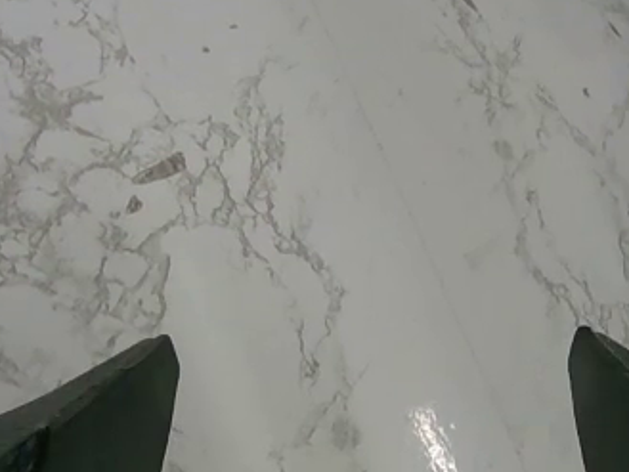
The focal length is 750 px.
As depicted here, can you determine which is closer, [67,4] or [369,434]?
[369,434]

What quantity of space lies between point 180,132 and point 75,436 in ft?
0.803

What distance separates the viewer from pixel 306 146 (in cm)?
36.0

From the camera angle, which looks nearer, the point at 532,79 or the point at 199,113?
the point at 199,113

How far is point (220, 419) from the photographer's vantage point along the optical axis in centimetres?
28.7

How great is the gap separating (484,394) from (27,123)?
227mm

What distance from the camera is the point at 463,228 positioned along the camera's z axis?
0.378 meters

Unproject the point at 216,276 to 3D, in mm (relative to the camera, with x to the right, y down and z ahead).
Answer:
(-39, 17, 313)

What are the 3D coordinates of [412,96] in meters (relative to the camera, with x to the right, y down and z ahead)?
(0.053, -0.075, 0.404)

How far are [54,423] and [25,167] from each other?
0.724ft

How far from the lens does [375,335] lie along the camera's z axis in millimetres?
330

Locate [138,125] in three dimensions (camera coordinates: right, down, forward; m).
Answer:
(-0.074, -0.047, 0.329)

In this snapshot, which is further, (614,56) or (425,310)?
(614,56)

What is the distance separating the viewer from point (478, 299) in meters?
0.362

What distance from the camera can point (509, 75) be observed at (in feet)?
1.461

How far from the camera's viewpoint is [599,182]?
0.437 metres

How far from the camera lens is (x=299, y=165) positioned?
1.160 feet

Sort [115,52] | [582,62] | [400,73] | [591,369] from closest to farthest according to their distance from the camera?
1. [591,369]
2. [115,52]
3. [400,73]
4. [582,62]

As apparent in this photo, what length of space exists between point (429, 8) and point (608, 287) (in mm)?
192

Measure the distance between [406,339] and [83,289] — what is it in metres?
0.139

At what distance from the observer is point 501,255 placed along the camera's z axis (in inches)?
14.97

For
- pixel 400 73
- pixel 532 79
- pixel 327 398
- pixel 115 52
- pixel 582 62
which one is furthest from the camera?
pixel 582 62

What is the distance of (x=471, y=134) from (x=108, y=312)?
22.1 cm
